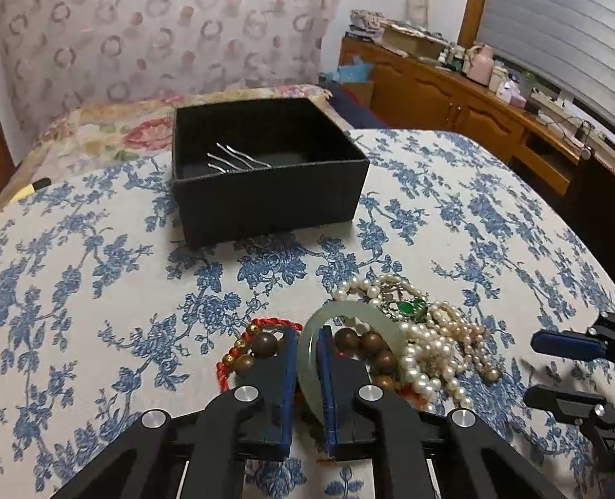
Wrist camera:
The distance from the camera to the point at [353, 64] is 183.4cm.
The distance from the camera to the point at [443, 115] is 134.7cm.
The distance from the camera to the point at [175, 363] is 14.1cm.
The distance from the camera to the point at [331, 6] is 159.6cm.
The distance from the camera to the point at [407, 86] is 150.0cm.
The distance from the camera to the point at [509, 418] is 13.2cm.
